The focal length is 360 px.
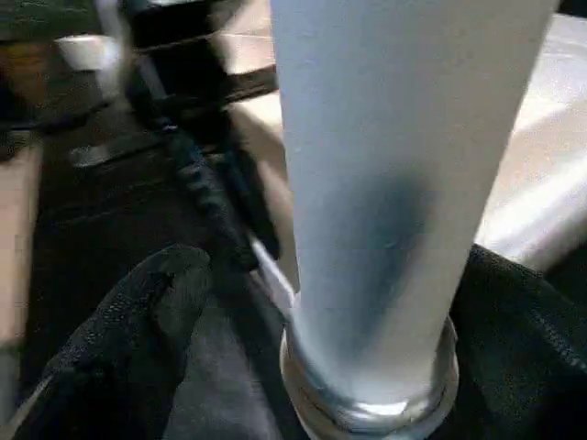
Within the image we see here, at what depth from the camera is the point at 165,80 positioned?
0.625 ft

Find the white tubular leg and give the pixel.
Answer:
(395,183)
